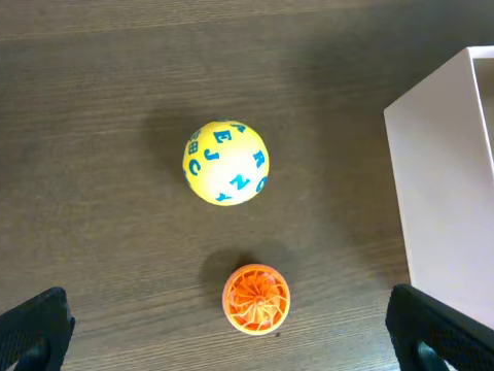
The orange ribbed disc toy lies to the gripper's right.
The left/right displacement of the lettered yellow ball relative to the tool tip is 0.5 cm to the left.
Moving straight along its axis, the tool tip reaches the level of the lettered yellow ball after 14.7 cm.
The remaining forward travel before the fingers are even with the orange ribbed disc toy is 12.0 cm.
